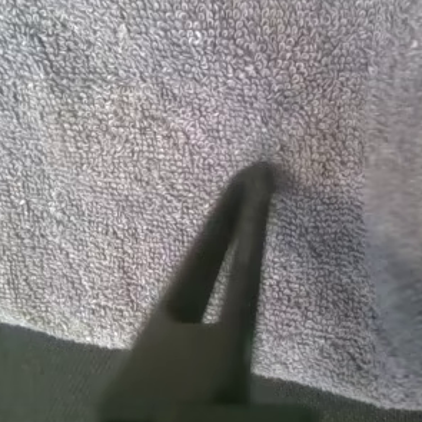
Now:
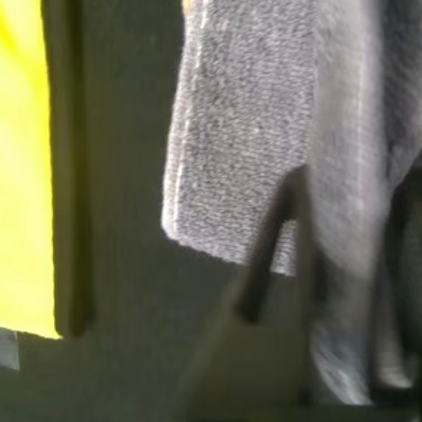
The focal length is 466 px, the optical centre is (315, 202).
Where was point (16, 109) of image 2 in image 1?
out of view
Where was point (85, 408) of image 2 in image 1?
out of view
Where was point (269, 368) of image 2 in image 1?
on the gripper
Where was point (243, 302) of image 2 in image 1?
on the gripper
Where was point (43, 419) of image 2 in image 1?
out of view
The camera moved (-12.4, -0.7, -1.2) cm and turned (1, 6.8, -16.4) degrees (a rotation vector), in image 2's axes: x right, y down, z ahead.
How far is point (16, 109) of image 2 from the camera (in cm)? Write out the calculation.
Match in image 1: out of view, so can't triangulate
Depth ≈ 18.0 cm
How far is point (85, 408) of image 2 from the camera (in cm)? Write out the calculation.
Match in image 1: out of view, so can't triangulate
Depth ≈ 22.2 cm
